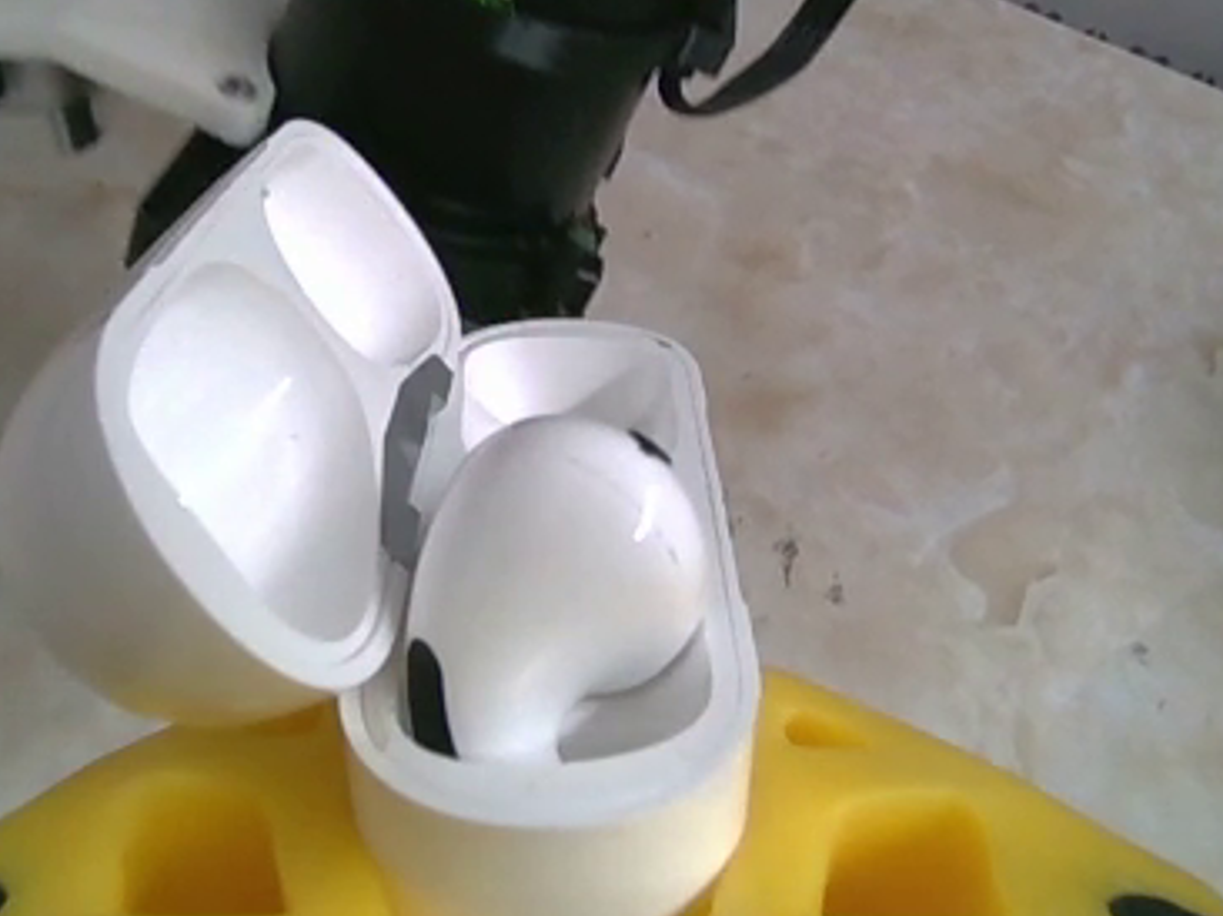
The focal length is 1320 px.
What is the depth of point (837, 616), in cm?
34.3
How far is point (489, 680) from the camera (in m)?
0.06
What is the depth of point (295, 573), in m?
0.07
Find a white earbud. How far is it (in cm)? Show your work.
Location: (559, 566)
Edge pixels: (558, 416), (558, 733)
Size in pixels = 733 - 416 = 317 px
Physical size: about 1.6 cm
Depth = focal length * physical size / size in pixels = 1320 * 1.6 / 317 = 6.7 cm
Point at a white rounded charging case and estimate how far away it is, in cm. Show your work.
Location: (225, 459)
Edge pixels: (145, 261), (717, 875)
Size in pixels = sqrt((717 - 145)^2 + (875 - 261)^2) = 839 px
Physical size: about 4.2 cm
Depth = focal length * physical size / size in pixels = 1320 * 4.2 / 839 = 6.6 cm
